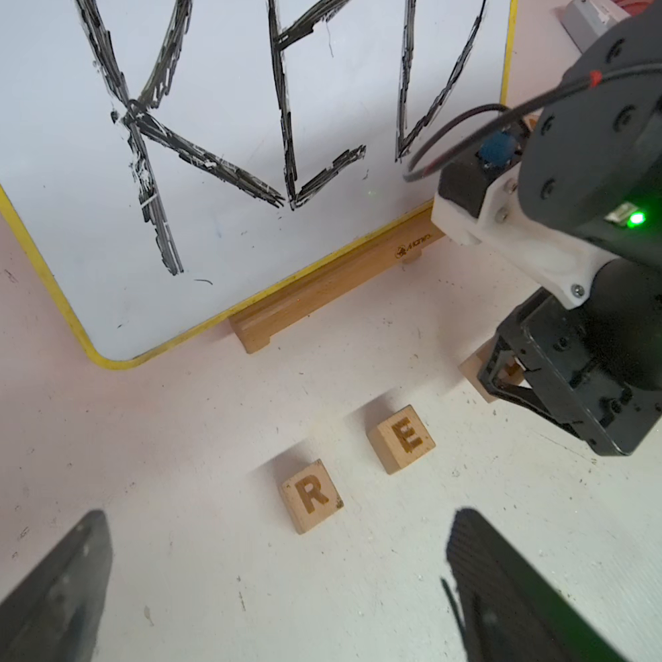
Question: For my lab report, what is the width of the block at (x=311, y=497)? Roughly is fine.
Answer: 3 cm.

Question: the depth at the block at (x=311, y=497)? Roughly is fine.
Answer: 29 cm.

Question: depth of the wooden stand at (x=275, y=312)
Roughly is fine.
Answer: 32 cm.

